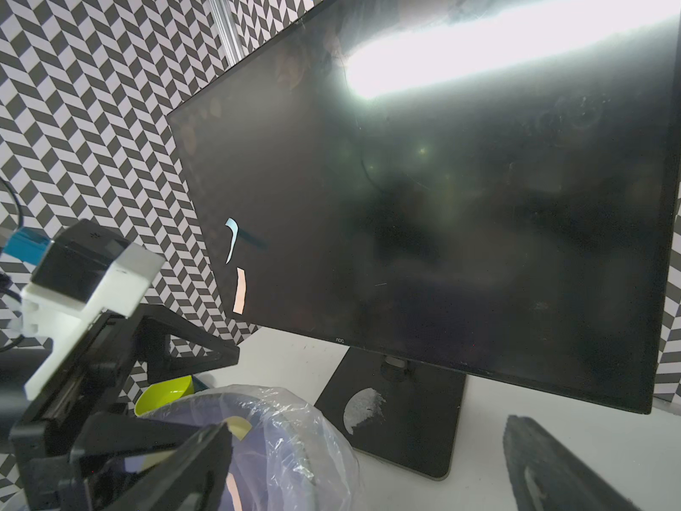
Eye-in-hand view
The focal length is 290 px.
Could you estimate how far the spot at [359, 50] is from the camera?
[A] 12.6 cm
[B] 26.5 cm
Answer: B
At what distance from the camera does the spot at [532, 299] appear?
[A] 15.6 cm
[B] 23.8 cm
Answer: B
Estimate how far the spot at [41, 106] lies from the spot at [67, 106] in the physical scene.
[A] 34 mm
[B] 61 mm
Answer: A
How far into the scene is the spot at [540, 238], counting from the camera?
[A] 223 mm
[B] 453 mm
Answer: A
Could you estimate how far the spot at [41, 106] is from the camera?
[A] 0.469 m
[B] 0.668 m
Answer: A
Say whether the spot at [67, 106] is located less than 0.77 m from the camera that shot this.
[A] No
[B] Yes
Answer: B
